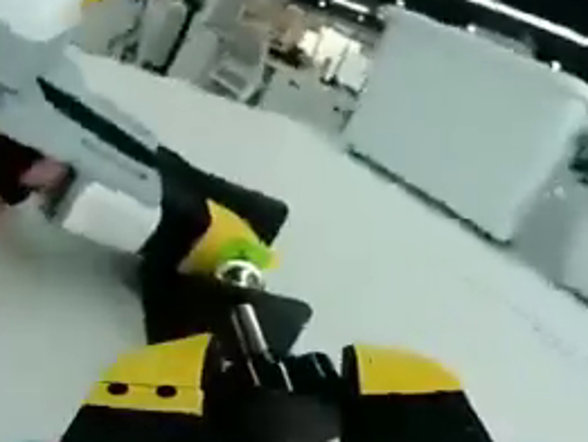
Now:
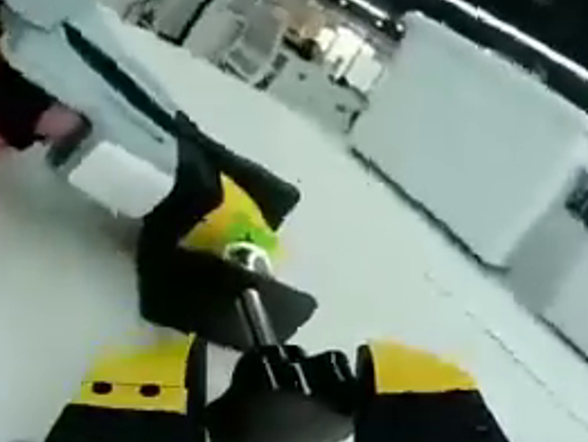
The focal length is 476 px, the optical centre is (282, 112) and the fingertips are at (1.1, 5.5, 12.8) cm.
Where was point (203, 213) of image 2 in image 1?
[195, 239]
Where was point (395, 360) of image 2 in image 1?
[380, 362]
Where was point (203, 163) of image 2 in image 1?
[188, 193]
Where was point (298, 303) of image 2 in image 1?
[292, 311]
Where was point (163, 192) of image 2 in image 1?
[151, 227]
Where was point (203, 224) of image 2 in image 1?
[198, 248]
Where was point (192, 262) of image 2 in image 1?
[190, 284]
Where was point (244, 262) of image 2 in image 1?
[237, 279]
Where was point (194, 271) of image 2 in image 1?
[193, 292]
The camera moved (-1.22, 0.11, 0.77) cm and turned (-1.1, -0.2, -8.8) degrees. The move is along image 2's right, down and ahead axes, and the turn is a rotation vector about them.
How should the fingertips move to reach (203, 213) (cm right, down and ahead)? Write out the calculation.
Match in image 1: (195, 239)
Lens distortion: too large to triangulate
Depth ≈ 15.7 cm
Right of the camera = (x − centre x) × depth / focal length = (203 − 282) × 15.7 / 476 = -2.6 cm
Down from the camera = (y − centre y) × depth / focal length = (213 − 112) × 15.7 / 476 = 3.3 cm
From the fingertips = (right, down, depth) − fingertips = (-2.6, 3.3, 15.7) − (1.1, 5.5, 12.8) = (-3.7, -2.2, 2.9) cm
Is that point where the fingertips would close? no
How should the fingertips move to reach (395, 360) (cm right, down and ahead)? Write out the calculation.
Match in image 1: (380, 362)
Lens distortion: too large to triangulate
Depth ≈ 8.9 cm
Right of the camera ≈ 2.4 cm
Down from the camera ≈ 5.3 cm
From the fingertips = (right, down, depth) − fingertips = (2.4, 5.3, 8.9) − (1.1, 5.5, 12.8) = (1.3, -0.2, -3.9) cm
Is that point where the fingertips would close? maybe
